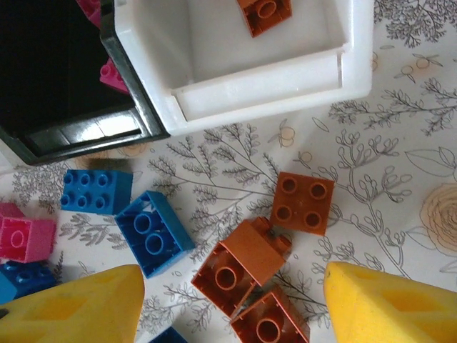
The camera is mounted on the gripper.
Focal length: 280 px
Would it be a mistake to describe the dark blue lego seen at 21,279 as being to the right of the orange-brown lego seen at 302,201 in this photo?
Yes
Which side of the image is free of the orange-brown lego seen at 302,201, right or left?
Left
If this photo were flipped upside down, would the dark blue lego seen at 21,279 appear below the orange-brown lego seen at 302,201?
No
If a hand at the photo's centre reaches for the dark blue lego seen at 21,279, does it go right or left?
Left
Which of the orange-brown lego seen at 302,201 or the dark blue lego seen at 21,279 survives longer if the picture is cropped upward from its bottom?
The orange-brown lego
